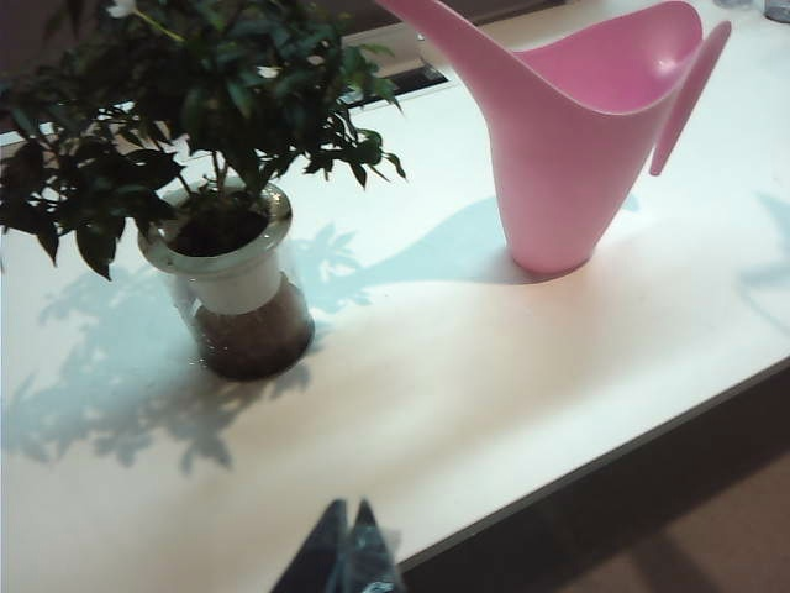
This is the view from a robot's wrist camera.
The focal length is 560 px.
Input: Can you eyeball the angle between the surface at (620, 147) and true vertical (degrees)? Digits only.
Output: 8
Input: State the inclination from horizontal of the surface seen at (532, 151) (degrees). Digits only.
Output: 76
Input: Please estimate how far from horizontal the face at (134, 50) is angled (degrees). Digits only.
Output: 57
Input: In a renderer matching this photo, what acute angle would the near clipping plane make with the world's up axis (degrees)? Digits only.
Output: 48
